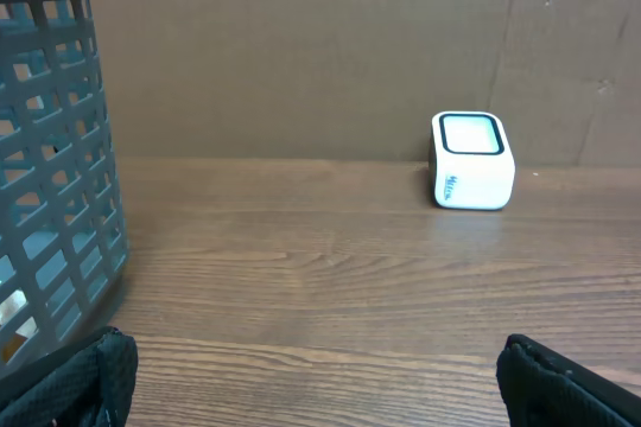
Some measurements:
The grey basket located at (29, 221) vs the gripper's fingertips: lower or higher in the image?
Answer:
higher
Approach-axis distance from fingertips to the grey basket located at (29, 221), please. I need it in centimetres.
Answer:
12.1 cm
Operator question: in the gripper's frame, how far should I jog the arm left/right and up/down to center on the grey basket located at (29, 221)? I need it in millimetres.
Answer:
161 mm left, 26 mm down
